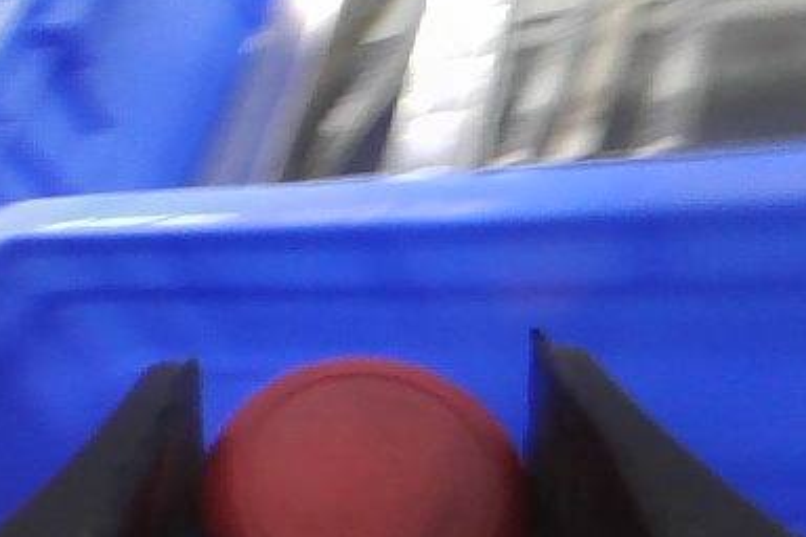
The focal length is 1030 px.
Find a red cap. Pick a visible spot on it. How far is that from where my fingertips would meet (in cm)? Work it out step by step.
Where the fingertips would meet: pixel (372, 433), depth ≈ 11.7 cm
Red cap: pixel (368, 489), depth ≈ 10.7 cm
Forward = object depth − fingertip depth = 10.7 − 11.7 = -1.0 cm
Right of the fingertips ≈ -0.1 cm
Down from the fingertips ≈ 0.3 cm
Distance = √(forward² + right² + down²) = √((-1.0)² + (-0.1)² + 0.3²) = 1.0 cm
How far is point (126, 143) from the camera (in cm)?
49.2
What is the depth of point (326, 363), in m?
0.116
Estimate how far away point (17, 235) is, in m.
0.316
